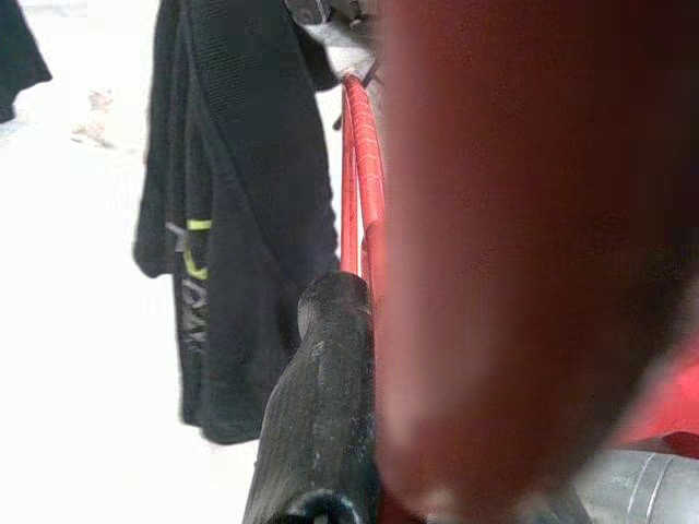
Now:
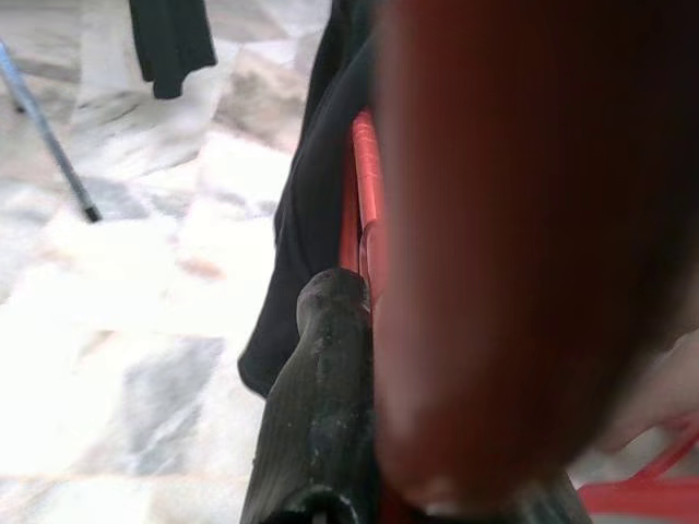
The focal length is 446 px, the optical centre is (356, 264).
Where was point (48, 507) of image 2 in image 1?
out of view
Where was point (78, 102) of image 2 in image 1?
out of view
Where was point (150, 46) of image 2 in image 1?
out of view
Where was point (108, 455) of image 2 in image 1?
out of view
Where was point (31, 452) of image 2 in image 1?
out of view
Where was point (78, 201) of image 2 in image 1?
out of view
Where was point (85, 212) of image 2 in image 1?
out of view
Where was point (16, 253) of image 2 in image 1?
out of view
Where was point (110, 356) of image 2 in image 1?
out of view
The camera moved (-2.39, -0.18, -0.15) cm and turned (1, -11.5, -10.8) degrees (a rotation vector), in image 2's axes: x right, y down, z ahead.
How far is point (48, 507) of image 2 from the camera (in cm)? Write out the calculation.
In image 1: out of view, so can't triangulate
Depth ≈ 64.1 cm
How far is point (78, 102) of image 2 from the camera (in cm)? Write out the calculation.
In image 1: out of view, so can't triangulate
Depth ≈ 104.4 cm
